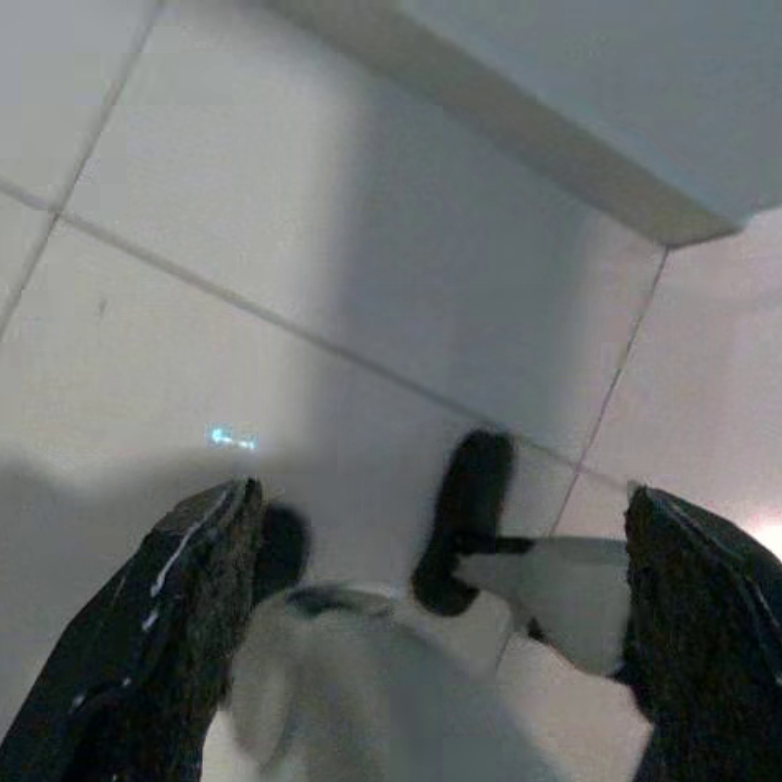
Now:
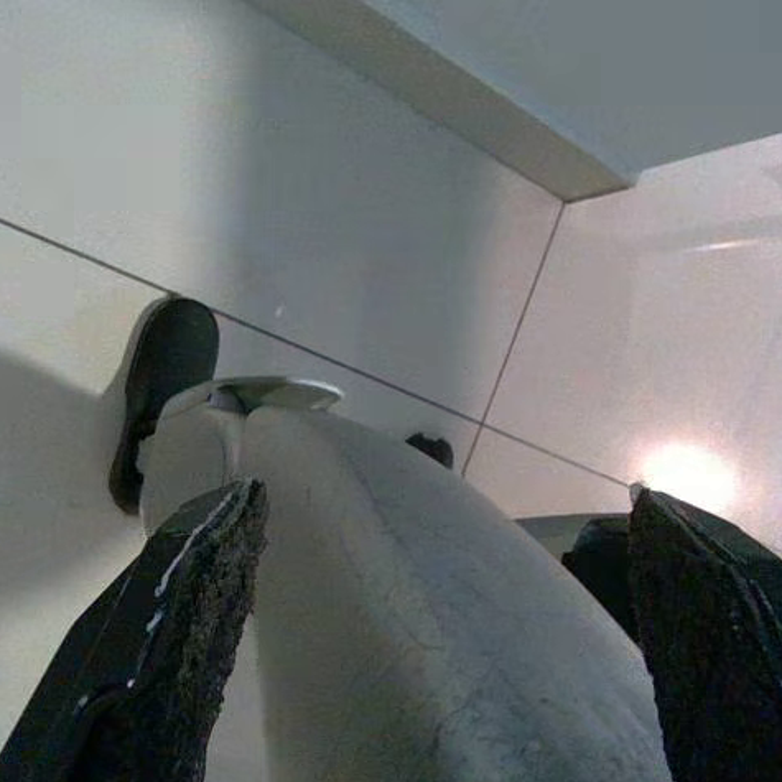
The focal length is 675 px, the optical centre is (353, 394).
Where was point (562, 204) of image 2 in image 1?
[665, 252]
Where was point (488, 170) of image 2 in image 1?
[588, 218]
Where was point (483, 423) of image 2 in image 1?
[580, 468]
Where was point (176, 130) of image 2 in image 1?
[296, 178]
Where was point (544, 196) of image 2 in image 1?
[646, 244]
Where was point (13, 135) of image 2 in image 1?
[156, 181]
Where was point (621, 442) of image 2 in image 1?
[728, 496]
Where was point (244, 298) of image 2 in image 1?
[348, 330]
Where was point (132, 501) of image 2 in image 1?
hidden
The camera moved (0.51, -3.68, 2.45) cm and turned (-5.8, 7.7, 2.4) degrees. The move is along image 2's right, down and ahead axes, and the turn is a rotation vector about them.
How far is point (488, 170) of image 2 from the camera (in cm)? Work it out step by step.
In image 1: (588, 218)
Lens distortion: small
With the camera's turn undone = (588, 218) rotated by (5.8, -7.7, -2.4) degrees = (487, 143)
Shift in y = 143 − 170 = -27 px
Pixels from centre = 143 − 394 = -251 px
Depth = (focal length × move down − pixels from centre × move ahead) ÷ shift = (675 × (-3.68) − (-251) × 2.45) ÷ (-27) = (-2484 − (-614.95)) ÷ (-27) = -1869.05 ÷ (-27) = 69.2 cm
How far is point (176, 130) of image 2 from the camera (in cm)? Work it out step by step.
In image 1: (296, 178)
Lens distortion: small
With the camera's turn undone = (296, 178) rotated by (5.8, -7.7, -2.4) degrees = (188, 99)
Shift in y = 99 − 130 = -31 px
Pixels from centre = 99 − 394 = -295 px
Depth = (focal length × move down − pixels from centre × move ahead) ÷ shift = (675 × (-3.68) − (-295) × 2.45) ÷ (-31) = (-2484 − (-722.75)) ÷ (-31) = -1761.25 ÷ (-31) = 56.8 cm
